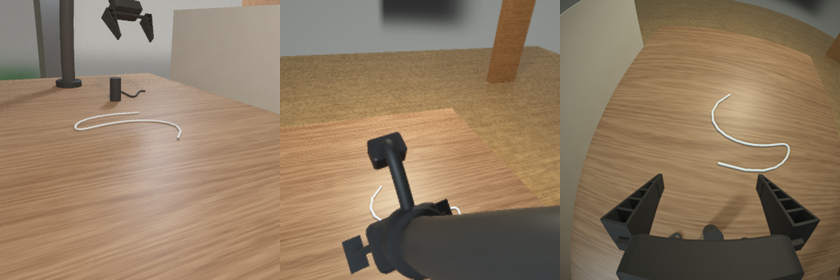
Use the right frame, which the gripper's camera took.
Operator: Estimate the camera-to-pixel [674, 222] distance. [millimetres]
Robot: 280 millimeters
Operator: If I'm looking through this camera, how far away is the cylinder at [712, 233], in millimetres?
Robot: 217 millimeters
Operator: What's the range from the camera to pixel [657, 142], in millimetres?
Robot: 348 millimeters
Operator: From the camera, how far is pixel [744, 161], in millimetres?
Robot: 334 millimeters
